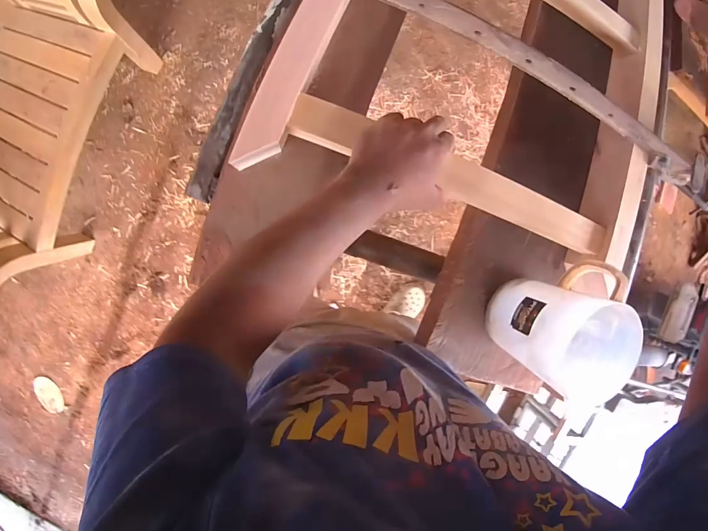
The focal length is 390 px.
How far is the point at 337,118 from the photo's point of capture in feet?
1.37

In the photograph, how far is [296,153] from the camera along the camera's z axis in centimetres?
48.5

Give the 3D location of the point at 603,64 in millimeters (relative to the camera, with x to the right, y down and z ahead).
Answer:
(480, -386, 571)

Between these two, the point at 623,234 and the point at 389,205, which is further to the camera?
the point at 623,234

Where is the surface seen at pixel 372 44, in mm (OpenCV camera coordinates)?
(21, -309, 487)

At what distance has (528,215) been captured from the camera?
468 mm

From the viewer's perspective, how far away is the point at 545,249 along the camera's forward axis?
0.57m

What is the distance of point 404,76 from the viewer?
1.30 m

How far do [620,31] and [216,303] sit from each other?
689mm

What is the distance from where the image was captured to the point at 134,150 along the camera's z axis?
47.27 inches

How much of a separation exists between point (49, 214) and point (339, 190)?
3.238 feet

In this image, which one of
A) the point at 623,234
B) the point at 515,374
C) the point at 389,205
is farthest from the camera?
the point at 515,374

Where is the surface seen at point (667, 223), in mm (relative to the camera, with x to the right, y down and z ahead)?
(1674, -188, 1598)

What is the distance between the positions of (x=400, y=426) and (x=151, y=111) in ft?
4.48

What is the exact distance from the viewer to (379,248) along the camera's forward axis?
22.84 inches

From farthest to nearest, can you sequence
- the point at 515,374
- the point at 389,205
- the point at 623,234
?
the point at 515,374 > the point at 623,234 > the point at 389,205

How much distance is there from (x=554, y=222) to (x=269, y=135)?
37.7cm

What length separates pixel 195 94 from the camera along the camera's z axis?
119.6cm

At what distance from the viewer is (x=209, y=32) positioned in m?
1.17

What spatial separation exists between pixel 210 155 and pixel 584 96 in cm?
53.0

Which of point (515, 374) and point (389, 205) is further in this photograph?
point (515, 374)

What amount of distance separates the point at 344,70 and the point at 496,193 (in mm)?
264
